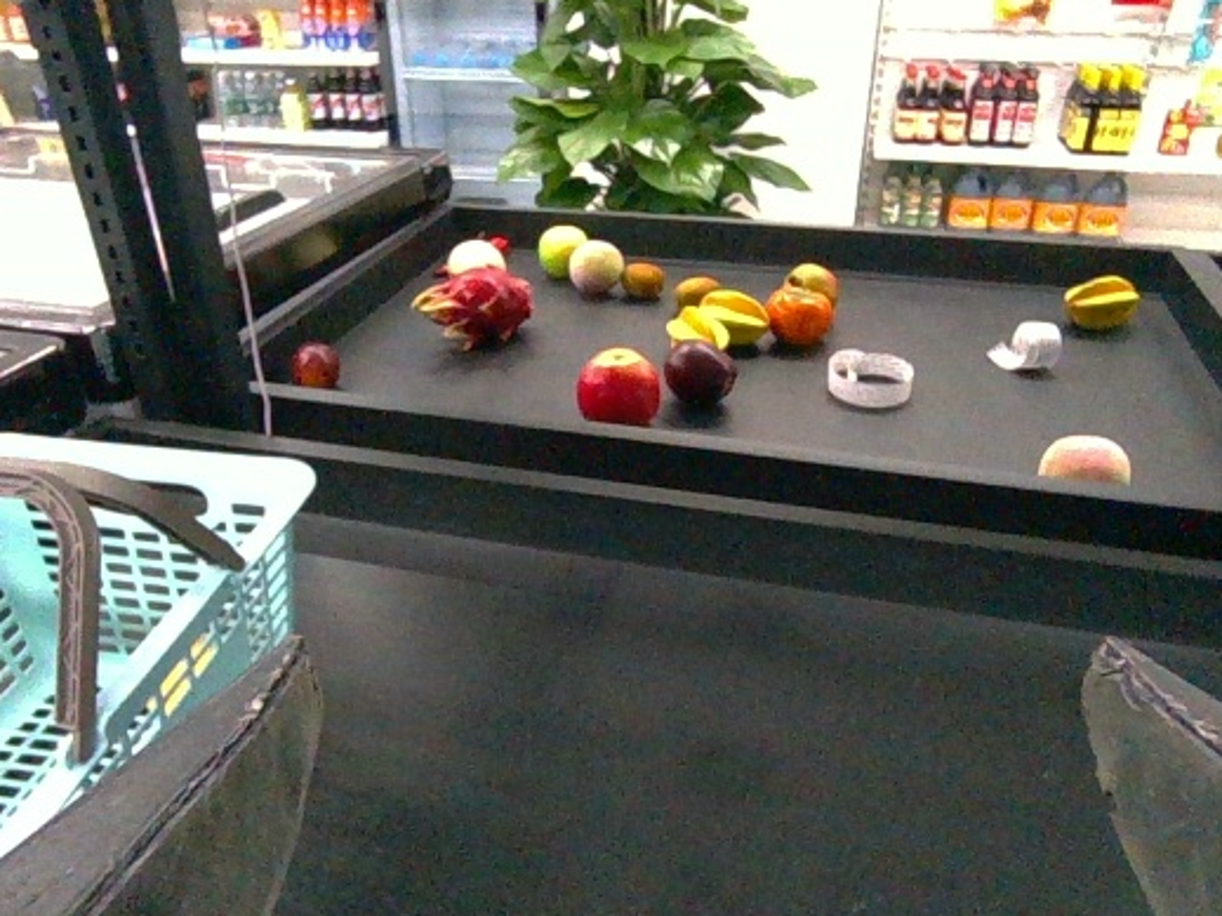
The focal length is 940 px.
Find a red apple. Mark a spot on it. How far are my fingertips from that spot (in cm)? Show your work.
Where the fingertips would meet: pixel (677, 660), depth: about 10.0 cm
Red apple: pixel (620, 380), depth: about 103.3 cm
Ahead = object depth - fingertip depth = 103.3 - 10.0 = 93.3 cm
Right of the fingertips: about 1.1 cm
Down from the fingertips: about -9.9 cm
Straight-line distance = sqrt(ahead^2 + right^2 + down^2) = sqrt(93.3^2 + 1.1^2 + (-9.9)^2) = 93.8 cm
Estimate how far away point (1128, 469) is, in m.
0.910
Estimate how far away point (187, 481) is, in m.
0.620
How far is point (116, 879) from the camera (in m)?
0.070
